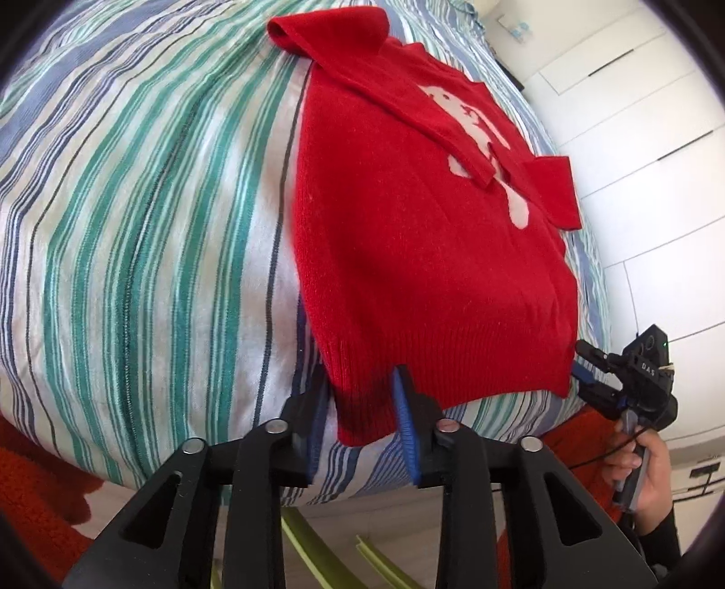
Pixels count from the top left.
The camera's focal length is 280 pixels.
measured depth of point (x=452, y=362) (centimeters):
15.1
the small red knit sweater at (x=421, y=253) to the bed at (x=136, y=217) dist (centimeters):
14.3
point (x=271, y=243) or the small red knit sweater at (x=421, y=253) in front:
point (x=271, y=243)
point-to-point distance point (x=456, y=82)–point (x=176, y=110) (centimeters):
34.9
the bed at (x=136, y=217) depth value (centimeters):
8.7
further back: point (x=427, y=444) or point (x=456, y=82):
point (x=456, y=82)
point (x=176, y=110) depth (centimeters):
10.2
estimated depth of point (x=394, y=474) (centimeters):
15.1
